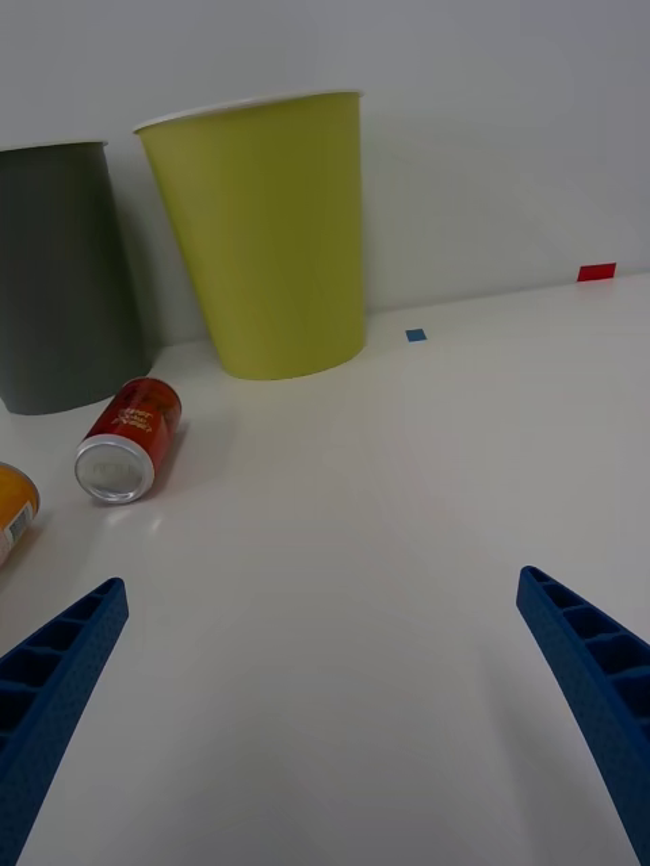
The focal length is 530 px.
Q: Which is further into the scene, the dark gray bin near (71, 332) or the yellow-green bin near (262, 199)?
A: dark gray bin
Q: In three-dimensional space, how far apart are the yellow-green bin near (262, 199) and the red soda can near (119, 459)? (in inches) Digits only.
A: 9.3
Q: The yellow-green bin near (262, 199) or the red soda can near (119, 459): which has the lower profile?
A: red soda can
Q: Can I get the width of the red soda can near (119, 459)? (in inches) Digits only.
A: 2.0
